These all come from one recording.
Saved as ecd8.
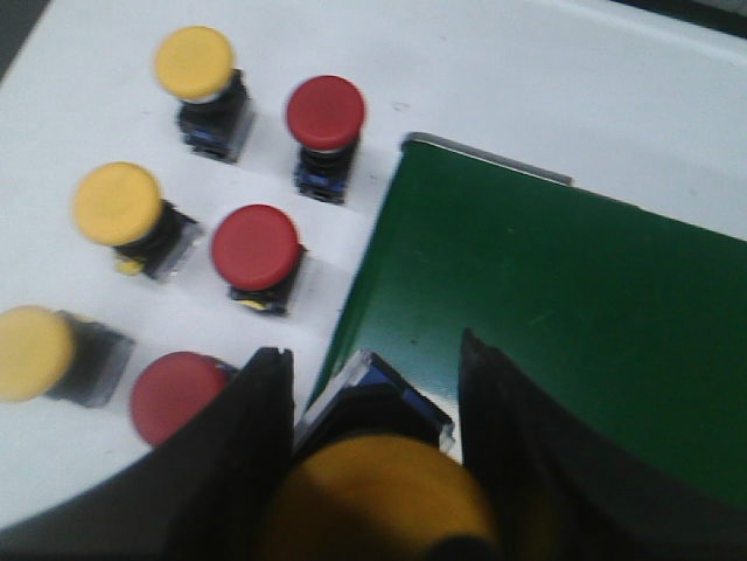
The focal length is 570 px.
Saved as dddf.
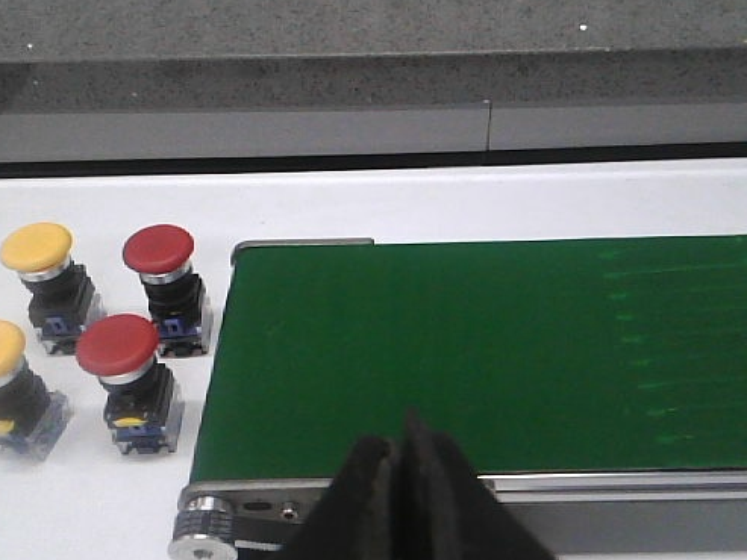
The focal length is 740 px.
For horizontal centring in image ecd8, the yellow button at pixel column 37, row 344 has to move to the right.
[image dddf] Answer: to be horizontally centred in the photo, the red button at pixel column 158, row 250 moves right.
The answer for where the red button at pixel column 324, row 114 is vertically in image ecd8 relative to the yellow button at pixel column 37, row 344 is up.
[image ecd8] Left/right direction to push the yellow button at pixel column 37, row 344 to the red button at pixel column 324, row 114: right.
